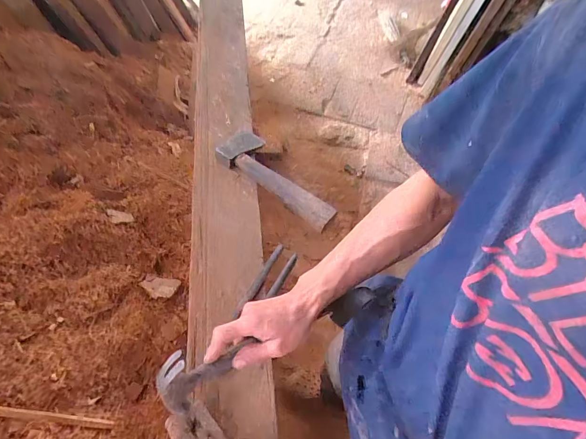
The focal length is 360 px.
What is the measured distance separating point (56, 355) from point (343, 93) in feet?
5.415

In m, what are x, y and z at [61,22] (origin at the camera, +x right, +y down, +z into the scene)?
(-0.953, -0.812, 1.444)

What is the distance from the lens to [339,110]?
1.822 meters

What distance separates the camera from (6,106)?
0.985 meters

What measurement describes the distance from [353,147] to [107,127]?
41.95 inches

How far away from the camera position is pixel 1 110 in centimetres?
98.2

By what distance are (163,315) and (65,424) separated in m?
0.286

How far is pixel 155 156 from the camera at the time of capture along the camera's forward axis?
1.268m

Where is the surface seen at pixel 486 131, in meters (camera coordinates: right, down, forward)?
(0.164, -0.075, 0.319)

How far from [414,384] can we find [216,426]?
0.918 ft

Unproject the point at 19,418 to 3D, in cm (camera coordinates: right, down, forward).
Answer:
(-51.8, 37.7, 65.9)

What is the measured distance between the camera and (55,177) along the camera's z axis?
1002 millimetres

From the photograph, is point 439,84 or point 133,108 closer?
point 133,108

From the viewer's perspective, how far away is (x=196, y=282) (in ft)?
2.090

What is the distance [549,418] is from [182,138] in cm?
143.8

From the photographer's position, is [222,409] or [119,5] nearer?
[222,409]

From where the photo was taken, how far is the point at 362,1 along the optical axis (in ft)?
7.407

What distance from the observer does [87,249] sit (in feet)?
2.963

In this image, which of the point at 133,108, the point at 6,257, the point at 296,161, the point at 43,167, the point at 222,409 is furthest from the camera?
the point at 296,161

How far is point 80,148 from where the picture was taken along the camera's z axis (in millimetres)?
1082

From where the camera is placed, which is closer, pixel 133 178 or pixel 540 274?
pixel 540 274

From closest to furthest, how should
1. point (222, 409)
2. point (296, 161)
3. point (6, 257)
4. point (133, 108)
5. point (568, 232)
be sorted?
point (568, 232) → point (222, 409) → point (6, 257) → point (133, 108) → point (296, 161)

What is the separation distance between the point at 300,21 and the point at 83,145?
156.1cm
